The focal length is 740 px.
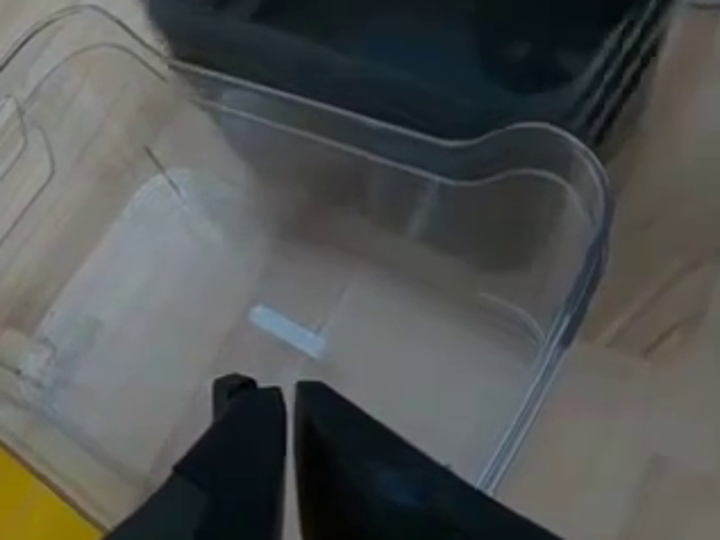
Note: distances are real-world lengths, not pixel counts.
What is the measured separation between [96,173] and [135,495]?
8.03 inches

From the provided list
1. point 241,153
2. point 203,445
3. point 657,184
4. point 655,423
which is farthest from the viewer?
point 241,153

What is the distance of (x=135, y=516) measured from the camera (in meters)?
0.062

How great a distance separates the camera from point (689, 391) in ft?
1.033

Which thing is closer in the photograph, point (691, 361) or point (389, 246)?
point (691, 361)

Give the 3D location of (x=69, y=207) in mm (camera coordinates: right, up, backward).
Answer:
(-177, 39, -429)

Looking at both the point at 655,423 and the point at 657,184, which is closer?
the point at 655,423

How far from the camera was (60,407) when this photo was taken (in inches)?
14.42

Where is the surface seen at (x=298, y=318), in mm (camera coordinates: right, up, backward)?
(-31, -24, -363)

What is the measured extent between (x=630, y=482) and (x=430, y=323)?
10.2 centimetres

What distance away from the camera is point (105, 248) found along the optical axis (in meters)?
0.408

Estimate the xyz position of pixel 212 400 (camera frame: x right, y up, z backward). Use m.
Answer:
(-0.072, -0.064, -0.350)

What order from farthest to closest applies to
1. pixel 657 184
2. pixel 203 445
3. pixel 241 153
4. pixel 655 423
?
1. pixel 241 153
2. pixel 657 184
3. pixel 655 423
4. pixel 203 445

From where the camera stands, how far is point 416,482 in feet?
0.242

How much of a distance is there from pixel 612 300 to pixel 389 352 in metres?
0.097

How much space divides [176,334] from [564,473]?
192 millimetres

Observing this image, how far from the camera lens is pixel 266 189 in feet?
1.322

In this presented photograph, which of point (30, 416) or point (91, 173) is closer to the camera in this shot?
point (30, 416)

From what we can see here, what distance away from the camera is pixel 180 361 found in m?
0.365

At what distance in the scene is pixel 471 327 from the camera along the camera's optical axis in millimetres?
344

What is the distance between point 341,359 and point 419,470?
0.274 m

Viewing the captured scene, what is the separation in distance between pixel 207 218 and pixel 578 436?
0.215 meters

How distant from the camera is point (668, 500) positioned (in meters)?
0.298
